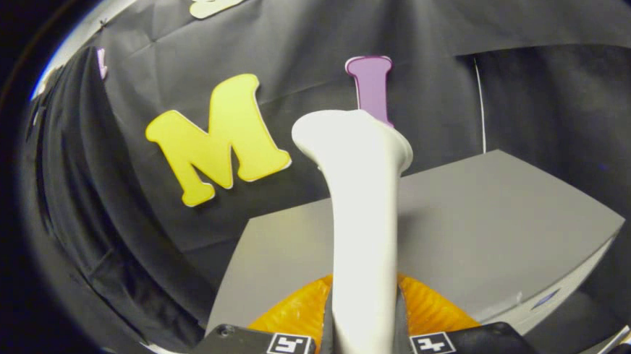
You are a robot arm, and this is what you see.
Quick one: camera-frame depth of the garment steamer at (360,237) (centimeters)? about 11.8 centimeters
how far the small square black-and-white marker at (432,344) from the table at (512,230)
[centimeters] about 23.8 centimeters
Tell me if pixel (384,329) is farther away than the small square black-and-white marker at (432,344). yes
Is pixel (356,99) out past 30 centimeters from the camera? yes
